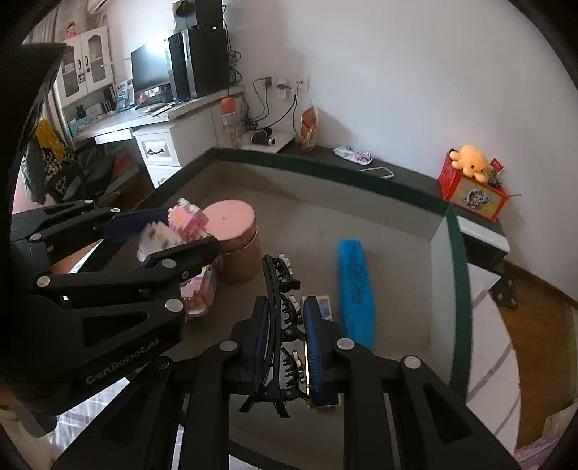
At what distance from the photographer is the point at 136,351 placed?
5.3 centimetres

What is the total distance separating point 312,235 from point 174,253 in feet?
0.445

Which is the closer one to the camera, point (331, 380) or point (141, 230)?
point (331, 380)

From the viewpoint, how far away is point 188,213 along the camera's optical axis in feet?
0.471

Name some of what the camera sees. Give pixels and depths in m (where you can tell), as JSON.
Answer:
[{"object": "blue case", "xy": [356, 289], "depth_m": 0.153}, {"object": "small flat pack", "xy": [323, 304]}, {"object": "pink-lidded round jar", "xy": [235, 246], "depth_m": 0.150}]

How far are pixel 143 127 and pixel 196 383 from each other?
1.101m

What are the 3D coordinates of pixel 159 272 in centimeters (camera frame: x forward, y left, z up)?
(7.9, 5.0, -1.0)

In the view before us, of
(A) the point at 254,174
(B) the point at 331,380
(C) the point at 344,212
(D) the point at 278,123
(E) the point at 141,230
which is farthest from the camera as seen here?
(D) the point at 278,123

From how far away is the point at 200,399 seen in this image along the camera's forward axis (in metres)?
0.049

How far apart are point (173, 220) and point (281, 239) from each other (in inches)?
3.93

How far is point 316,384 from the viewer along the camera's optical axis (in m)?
0.064

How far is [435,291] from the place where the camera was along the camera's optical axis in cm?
15.5

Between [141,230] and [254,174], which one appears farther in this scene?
[254,174]

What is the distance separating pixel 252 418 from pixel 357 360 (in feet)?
0.294

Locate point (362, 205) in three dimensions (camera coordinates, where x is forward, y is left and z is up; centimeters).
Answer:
(22.2, -8.2, 4.4)

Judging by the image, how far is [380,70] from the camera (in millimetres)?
674

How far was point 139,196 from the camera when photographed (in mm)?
1539

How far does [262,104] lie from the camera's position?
1008 millimetres
